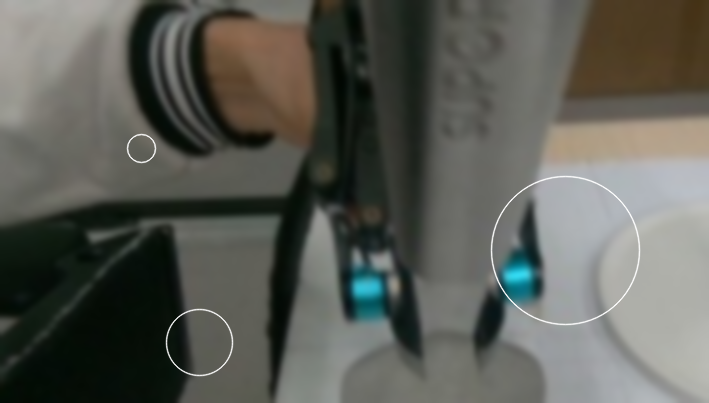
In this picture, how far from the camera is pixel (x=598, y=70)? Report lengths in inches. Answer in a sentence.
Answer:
The estimated depth of pixel (x=598, y=70) from the camera is 74.1 in.
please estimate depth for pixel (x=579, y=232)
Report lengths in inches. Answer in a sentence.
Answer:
The camera sees pixel (x=579, y=232) at a depth of 20.4 in.
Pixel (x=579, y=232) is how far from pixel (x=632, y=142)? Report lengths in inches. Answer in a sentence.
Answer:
Between pixel (x=632, y=142) and pixel (x=579, y=232), the distance is 6.8 in.
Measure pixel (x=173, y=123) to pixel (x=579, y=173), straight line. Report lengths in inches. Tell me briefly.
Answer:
Straight-line distance, pixel (x=173, y=123) to pixel (x=579, y=173): 14.9 in.
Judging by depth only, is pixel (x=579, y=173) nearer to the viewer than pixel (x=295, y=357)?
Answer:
nope
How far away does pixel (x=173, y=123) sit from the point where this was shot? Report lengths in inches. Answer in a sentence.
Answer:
The depth of pixel (x=173, y=123) is 13.0 in.
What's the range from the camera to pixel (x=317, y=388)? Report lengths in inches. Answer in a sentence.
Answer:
The depth of pixel (x=317, y=388) is 17.0 in.
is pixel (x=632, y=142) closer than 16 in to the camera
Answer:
nope
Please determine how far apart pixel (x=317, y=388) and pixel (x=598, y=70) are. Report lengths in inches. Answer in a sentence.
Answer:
Pixel (x=598, y=70) lies at a distance from pixel (x=317, y=388) of about 66.6 in.
